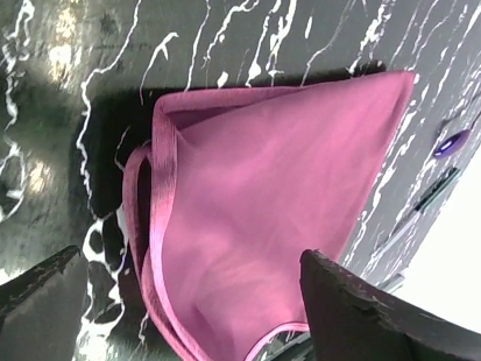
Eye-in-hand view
(1) Tool tip moves 0.03m along its heading. Still short of the cloth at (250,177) afterwards? Reply YES or NO.
Solution: YES
(2) How far must the arm move sideways so the gripper is aligned with the cloth?
Solution: 0.026m to the right
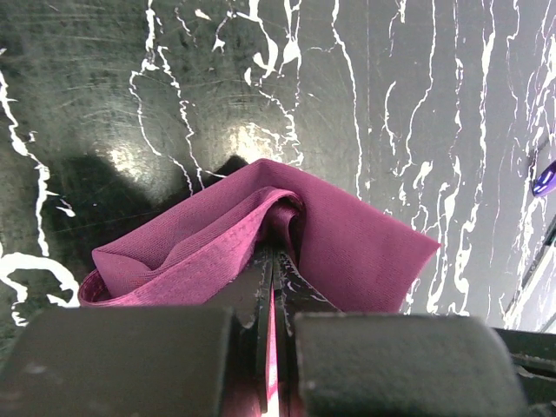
(3) How far must the arm move sideways so the gripper is aligned with the cloth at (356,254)?
Solution: 0.028m to the right
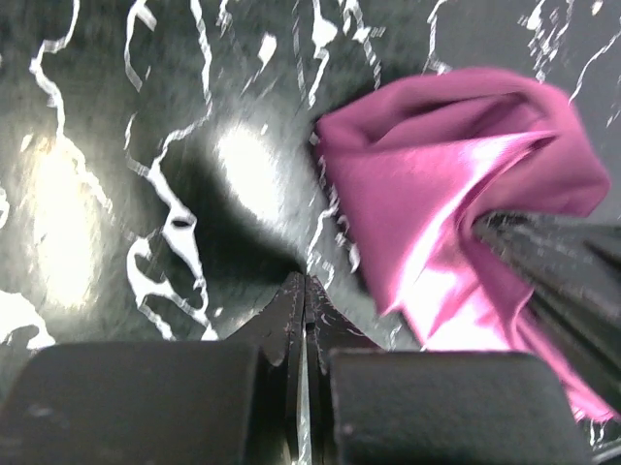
(4) How far must the arm move sideways so the gripper is aligned with the cloth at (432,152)?
Solution: 0.041m to the right
